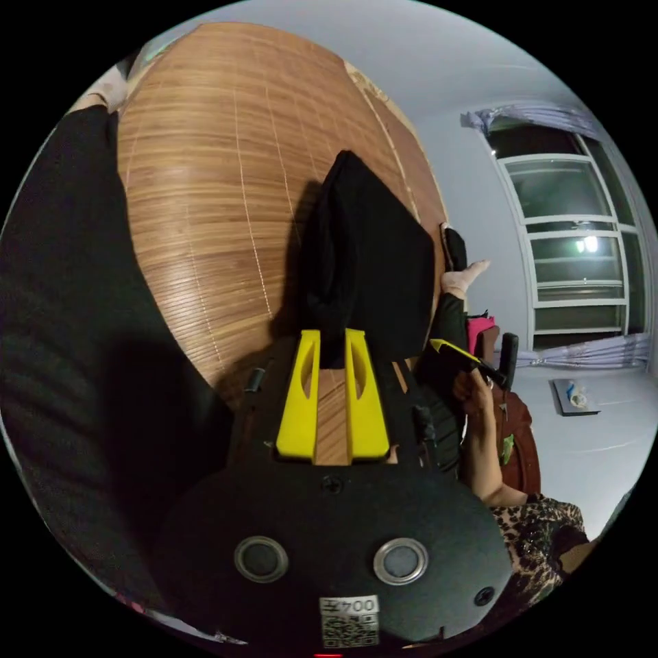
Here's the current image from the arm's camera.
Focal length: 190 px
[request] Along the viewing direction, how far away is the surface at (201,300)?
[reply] It's about 18.2 cm away.
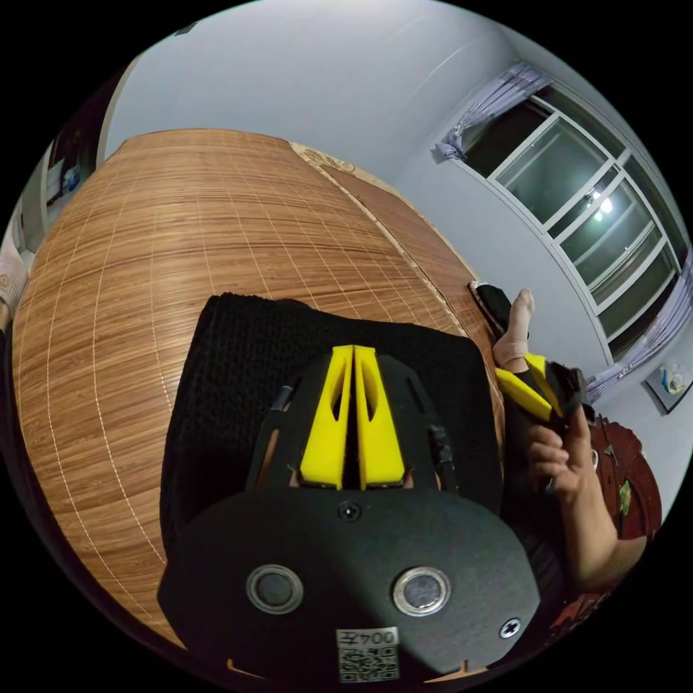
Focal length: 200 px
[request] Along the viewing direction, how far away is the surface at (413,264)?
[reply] It's about 55.6 cm away.
